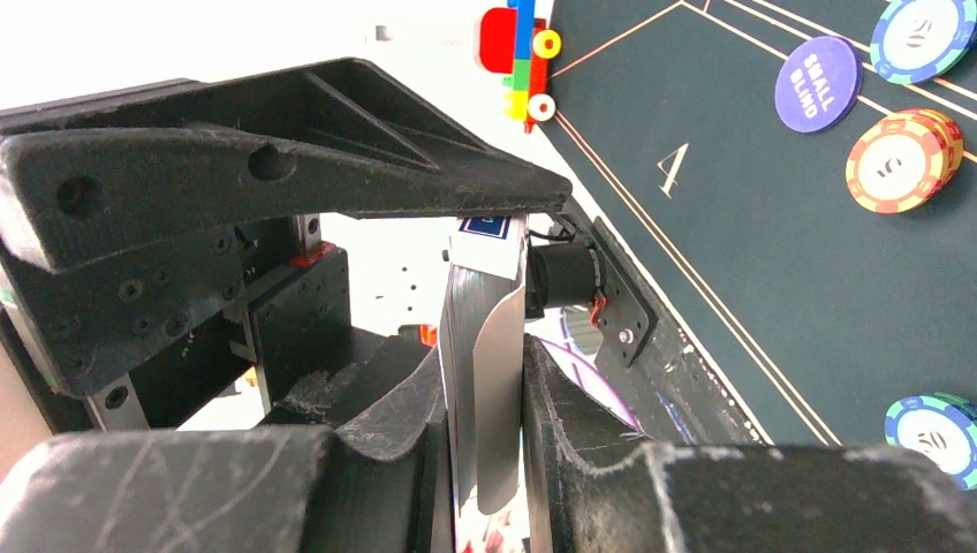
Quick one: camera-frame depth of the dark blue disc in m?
0.258
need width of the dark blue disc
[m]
0.045
